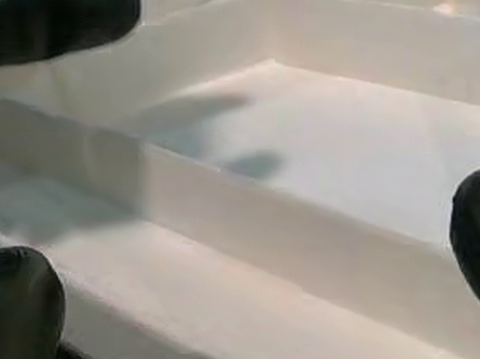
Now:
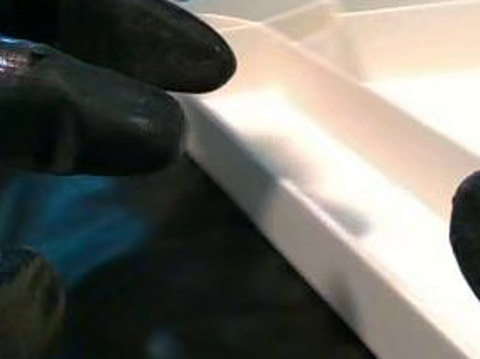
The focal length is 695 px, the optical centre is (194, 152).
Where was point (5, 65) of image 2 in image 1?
moved
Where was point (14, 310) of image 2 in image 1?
on the gripper
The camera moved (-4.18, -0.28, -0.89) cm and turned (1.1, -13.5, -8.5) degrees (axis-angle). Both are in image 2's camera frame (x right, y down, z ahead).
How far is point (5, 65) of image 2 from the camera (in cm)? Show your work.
In image 1: it moved, so can't triangulate
Estimated depth: about 13.0 cm
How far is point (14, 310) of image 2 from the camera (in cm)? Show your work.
In image 1: it moves with the camera, so can't triangulate
Estimated depth: about 8.5 cm
